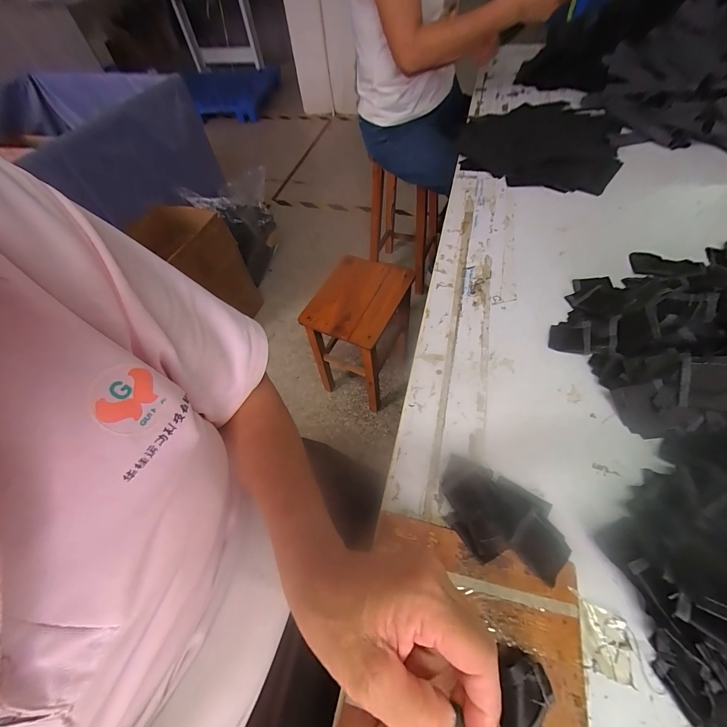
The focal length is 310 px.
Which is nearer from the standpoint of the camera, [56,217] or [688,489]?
[56,217]

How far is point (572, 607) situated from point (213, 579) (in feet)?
0.985

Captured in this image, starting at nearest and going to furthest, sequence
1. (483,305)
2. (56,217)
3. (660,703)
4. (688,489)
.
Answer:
1. (56,217)
2. (660,703)
3. (688,489)
4. (483,305)

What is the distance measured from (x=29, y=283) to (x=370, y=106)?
1259 mm

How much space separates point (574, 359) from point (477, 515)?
0.254 m

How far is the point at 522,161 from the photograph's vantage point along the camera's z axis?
69.4 centimetres

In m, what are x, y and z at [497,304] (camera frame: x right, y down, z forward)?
(0.207, -0.092, 0.486)

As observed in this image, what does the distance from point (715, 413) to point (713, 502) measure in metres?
0.112

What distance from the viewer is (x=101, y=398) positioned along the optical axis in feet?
0.498

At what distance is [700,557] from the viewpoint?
0.816 feet

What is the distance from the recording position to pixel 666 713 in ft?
0.791

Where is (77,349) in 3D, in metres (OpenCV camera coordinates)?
(-0.130, -0.006, 0.143)

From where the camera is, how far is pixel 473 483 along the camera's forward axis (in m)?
0.333

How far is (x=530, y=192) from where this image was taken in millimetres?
660

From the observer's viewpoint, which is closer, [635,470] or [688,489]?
[688,489]

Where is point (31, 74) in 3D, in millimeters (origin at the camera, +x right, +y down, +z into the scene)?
(-1716, -1494, 1623)

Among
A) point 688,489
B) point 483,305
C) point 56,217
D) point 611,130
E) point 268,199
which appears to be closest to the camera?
point 56,217

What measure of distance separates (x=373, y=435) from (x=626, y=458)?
92.3 centimetres

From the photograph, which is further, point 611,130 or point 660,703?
point 611,130

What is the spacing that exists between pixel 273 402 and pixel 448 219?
20.68 inches

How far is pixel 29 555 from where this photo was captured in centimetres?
14.2

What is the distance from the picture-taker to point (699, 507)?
0.272 metres

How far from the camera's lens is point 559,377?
40.5 cm
